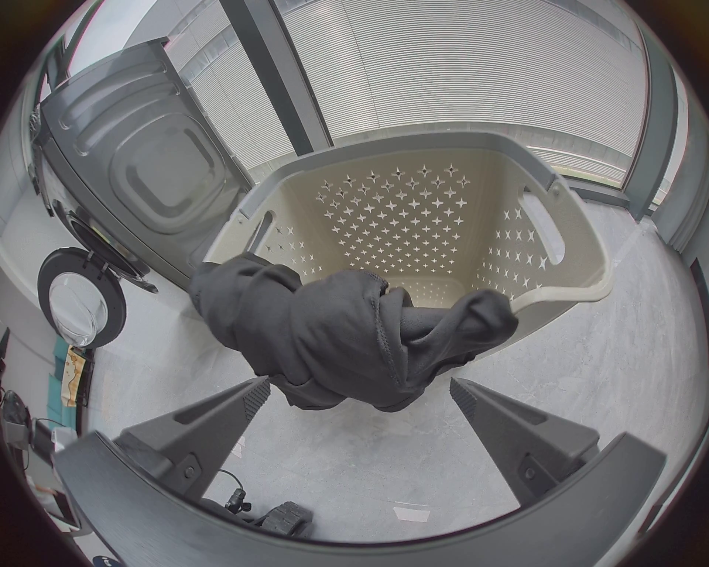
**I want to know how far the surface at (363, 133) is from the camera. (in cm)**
58.8 cm

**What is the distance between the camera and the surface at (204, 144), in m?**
0.347 m

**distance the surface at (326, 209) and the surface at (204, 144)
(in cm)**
40.3 cm

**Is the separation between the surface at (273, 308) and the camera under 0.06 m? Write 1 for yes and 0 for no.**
0

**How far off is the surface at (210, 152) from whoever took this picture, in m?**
0.370 m

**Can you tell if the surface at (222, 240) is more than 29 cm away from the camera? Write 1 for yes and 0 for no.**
0

